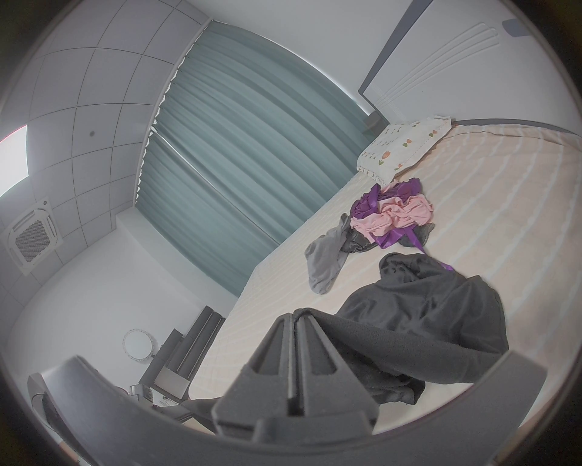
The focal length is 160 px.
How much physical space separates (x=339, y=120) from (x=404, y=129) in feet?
2.84

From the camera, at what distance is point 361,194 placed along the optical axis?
81.2 cm

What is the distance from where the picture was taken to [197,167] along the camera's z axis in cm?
171.0

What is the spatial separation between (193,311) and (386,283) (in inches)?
123.12

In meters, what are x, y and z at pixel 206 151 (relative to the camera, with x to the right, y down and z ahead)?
(-1.001, -0.977, 1.597)

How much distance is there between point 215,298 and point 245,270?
0.88 meters

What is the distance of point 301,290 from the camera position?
0.64m

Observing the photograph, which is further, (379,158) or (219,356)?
(219,356)

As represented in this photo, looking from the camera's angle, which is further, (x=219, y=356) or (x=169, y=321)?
(x=169, y=321)

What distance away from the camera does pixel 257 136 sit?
144.6 cm

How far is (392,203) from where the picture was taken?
40.3 centimetres

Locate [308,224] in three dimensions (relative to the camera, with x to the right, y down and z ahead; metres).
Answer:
(0.144, -0.072, 1.310)

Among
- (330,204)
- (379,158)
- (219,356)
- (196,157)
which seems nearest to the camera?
(379,158)

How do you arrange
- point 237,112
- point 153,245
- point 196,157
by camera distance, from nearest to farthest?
point 237,112 < point 196,157 < point 153,245

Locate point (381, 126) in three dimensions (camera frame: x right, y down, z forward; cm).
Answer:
(73.5, -86.4, 100.6)

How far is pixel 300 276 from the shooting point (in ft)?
2.44

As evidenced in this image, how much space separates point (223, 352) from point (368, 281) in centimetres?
93.7

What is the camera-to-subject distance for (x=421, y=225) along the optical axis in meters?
0.33

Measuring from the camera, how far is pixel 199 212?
6.699ft

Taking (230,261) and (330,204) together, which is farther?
(230,261)

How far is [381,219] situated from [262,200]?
5.011ft

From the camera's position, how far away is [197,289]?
2.41 meters

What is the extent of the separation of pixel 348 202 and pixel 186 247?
2.73 metres
